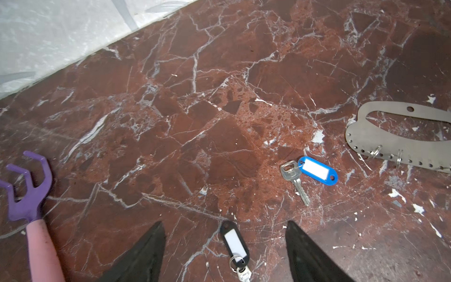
If the photo is revealed on screen with a downward wipe, which of the black-tagged key at (235, 244) or the silver blue-tagged key at (316, 170) shows up first?
(1) the silver blue-tagged key
(2) the black-tagged key
Answer: (1)
To grab the silver blue-tagged key at (316, 170), should the operator jog the gripper to the right or left, as seen in the camera image?
(1) left
(2) right
Answer: (2)
If the gripper moved a little to the right in this view, would it get closer to the silver blue-tagged key at (316, 170)?
(1) no
(2) yes
Answer: (2)
